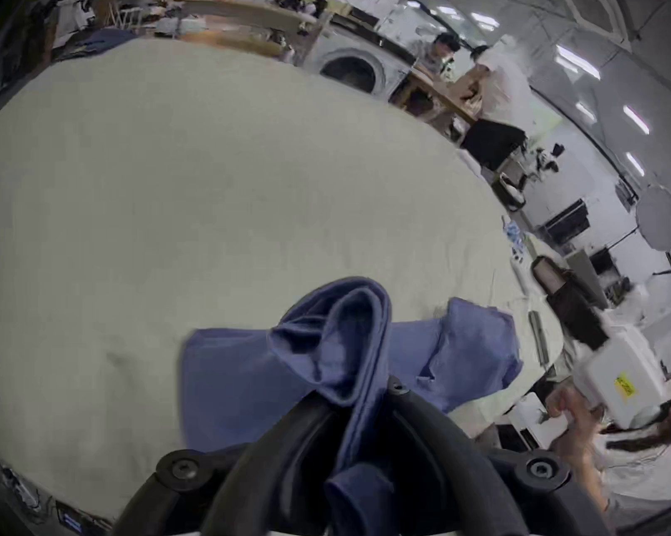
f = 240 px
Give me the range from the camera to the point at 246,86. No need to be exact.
Approx. 43 centimetres

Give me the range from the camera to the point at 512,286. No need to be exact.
Approx. 52 centimetres

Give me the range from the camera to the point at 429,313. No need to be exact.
Approx. 32 centimetres

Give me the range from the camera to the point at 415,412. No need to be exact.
Approx. 7 centimetres

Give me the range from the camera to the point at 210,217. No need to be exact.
Approx. 24 centimetres

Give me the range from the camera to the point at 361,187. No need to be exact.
Approx. 40 centimetres

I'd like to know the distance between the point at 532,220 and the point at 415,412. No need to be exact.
Approx. 522 centimetres

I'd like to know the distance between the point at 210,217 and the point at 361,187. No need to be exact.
Approx. 26 centimetres

